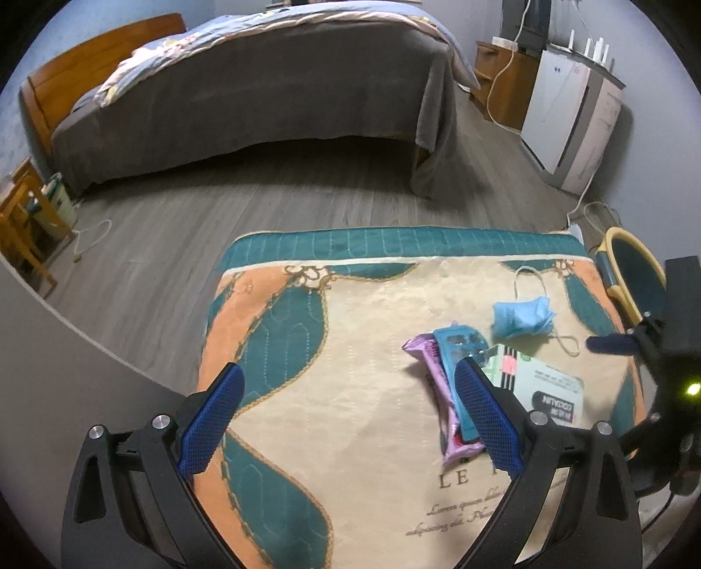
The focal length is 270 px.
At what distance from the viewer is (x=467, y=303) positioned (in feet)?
0.848

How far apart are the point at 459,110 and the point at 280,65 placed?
122.6cm

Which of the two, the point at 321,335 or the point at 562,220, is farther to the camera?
the point at 562,220

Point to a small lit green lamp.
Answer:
[693,388]

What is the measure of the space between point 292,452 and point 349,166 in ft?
2.667

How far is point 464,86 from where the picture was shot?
1.830 feet

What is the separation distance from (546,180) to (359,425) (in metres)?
1.152

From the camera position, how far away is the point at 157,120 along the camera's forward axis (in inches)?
24.08

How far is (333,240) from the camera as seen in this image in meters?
0.291

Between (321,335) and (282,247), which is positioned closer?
(321,335)

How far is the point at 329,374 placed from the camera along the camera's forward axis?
221 millimetres

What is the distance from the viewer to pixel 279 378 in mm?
217

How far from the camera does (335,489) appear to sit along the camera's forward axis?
0.543 feet

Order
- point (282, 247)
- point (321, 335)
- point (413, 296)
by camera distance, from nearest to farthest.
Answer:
point (321, 335) < point (413, 296) < point (282, 247)

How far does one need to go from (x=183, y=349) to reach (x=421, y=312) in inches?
18.79

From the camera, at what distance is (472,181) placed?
783 mm

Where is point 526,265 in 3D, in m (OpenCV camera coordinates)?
(0.213, -0.029, 0.277)

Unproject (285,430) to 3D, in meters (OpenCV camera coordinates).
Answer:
(-0.053, 0.115, 0.192)
